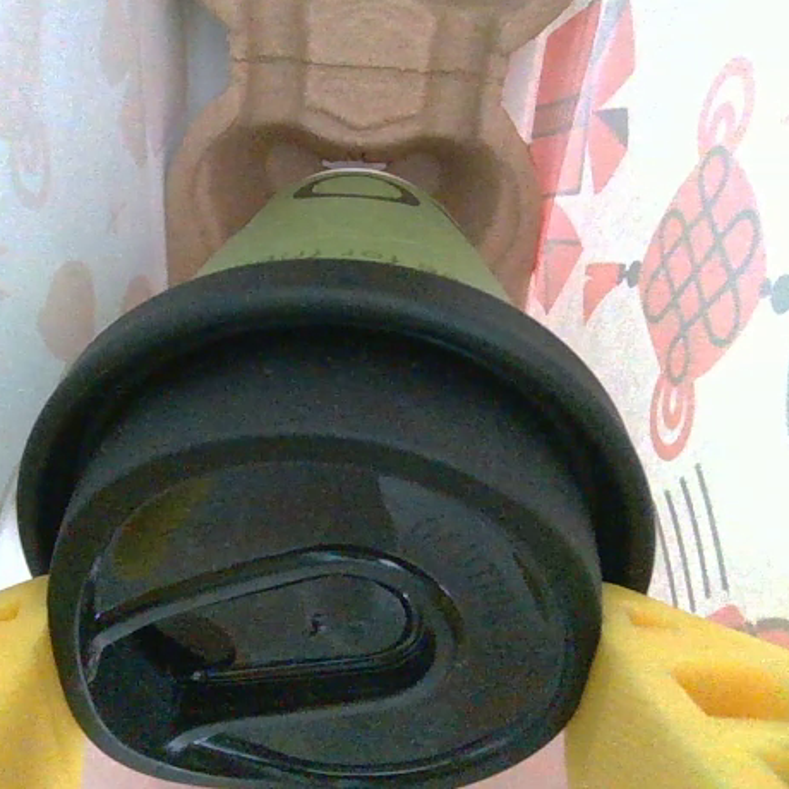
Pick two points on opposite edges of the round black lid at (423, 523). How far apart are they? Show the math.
Real span ≈ 8.1 cm
Edge pixels: (21, 523), (652, 523)
Apparent span = 652 - 21 = 631 px
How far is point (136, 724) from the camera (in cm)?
8.5
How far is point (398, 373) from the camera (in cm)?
7.0
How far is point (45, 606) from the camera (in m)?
0.082
